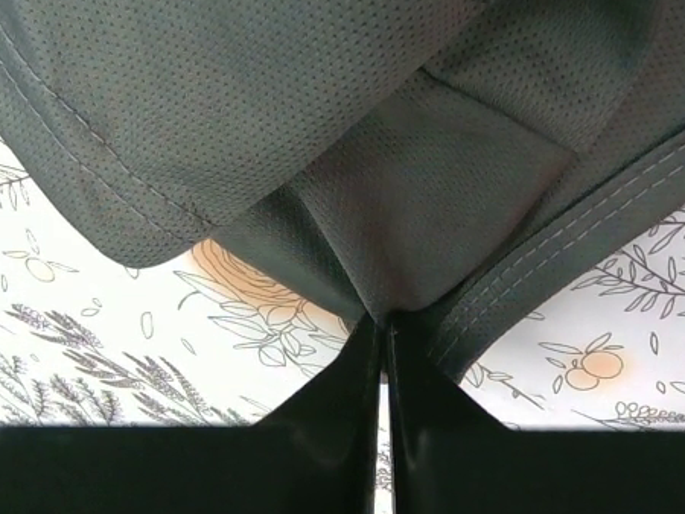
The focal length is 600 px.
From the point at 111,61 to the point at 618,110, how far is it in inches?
3.30

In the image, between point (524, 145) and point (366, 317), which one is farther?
point (366, 317)

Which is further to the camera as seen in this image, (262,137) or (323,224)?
(323,224)

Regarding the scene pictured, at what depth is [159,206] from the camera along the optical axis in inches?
4.28

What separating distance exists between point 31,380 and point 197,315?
0.093 meters

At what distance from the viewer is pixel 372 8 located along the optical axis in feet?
0.247

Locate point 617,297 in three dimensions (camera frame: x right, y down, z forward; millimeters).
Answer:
(62, 9, 131)

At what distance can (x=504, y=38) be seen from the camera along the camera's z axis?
9.1 centimetres

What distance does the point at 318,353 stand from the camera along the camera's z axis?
6.79 inches

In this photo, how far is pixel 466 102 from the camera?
10.0cm

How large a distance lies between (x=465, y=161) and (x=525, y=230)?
0.074 ft

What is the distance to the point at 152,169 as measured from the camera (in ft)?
0.333

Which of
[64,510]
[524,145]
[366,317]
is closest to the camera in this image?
[64,510]

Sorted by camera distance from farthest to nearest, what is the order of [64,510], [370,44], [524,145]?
[524,145] > [370,44] > [64,510]

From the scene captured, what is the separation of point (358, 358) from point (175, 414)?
128 millimetres

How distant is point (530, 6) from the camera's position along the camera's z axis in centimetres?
8.9

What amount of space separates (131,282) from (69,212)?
0.060m

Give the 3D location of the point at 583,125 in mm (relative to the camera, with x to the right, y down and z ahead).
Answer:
(41, -22, 98)

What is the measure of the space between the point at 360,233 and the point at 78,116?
5.4 centimetres

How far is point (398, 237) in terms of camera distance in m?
0.123

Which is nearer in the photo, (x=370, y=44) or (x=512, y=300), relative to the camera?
(x=370, y=44)

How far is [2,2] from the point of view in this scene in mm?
101

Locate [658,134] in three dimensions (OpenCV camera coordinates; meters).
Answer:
(0.057, -0.022, 0.103)
